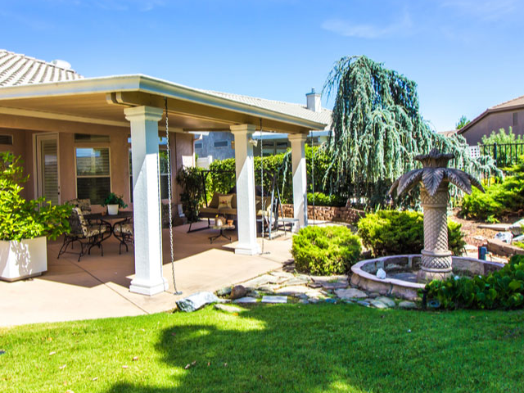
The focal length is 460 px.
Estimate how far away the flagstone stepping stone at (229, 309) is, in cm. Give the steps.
Endpoints: (213, 306), (246, 310)
Physical size ≈ 40.2 cm
Size in the image = √((246 - 213)² + (310 - 306)²) = 33 px
Distance = focal length · physical size / size in the image = 460 · 40.2 / 33 = 560.4 cm
